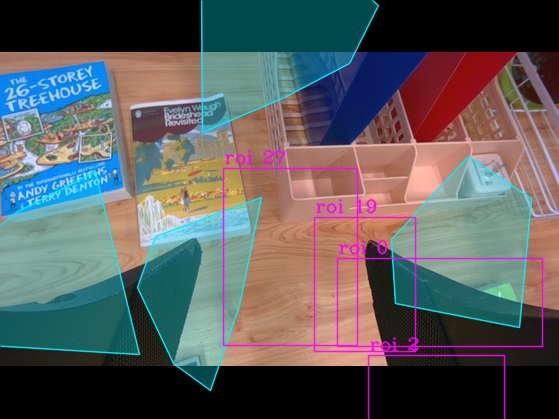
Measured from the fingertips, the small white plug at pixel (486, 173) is 14 in away.
